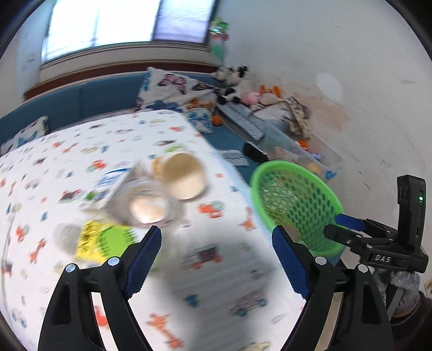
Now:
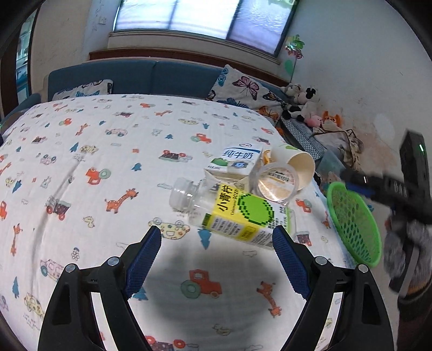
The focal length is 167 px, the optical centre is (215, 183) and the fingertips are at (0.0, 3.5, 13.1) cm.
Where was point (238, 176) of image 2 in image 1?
[97, 211]
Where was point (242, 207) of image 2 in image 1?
[103, 244]
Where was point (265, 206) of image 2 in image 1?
[126, 237]
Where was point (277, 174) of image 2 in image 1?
[143, 192]
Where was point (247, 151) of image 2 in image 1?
[118, 173]
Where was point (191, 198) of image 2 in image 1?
[72, 241]
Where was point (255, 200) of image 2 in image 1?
[115, 232]
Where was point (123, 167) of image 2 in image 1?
[36, 220]
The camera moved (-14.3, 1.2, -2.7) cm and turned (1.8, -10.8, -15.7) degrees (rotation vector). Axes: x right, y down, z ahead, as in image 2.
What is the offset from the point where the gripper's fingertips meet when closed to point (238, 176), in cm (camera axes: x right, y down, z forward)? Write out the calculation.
Same point in image 1: (97, 211)
Lens distortion: too large to triangulate
Estimated depth ≈ 21.3 cm
Right of the camera = (x − centre x) × depth ÷ focal length = (238 − 215) × 21.3 ÷ 167 = 2.9 cm
Down from the camera = (y − centre y) × depth ÷ focal length = (176 − 183) × 21.3 ÷ 167 = -0.9 cm
Offset = (right, down, depth) − fingertips = (2.9, -0.9, 21.3) − (0.0, 3.5, 13.1) = (2.9, -4.4, 8.2) cm
Between the fingers? no
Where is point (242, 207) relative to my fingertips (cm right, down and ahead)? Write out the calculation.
Same point in image 1: (103, 244)
Lens distortion: too large to triangulate
Estimated depth ≈ 19.0 cm
Right of the camera = (x − centre x) × depth ÷ focal length = (242 − 215) × 19.0 ÷ 167 = 3.1 cm
Down from the camera = (y − centre y) × depth ÷ focal length = (207 − 183) × 19.0 ÷ 167 = 2.7 cm
Offset = (right, down, depth) − fingertips = (3.1, 2.7, 19.0) − (0.0, 3.5, 13.1) = (3.1, -0.8, 5.9) cm
Between the fingers? no
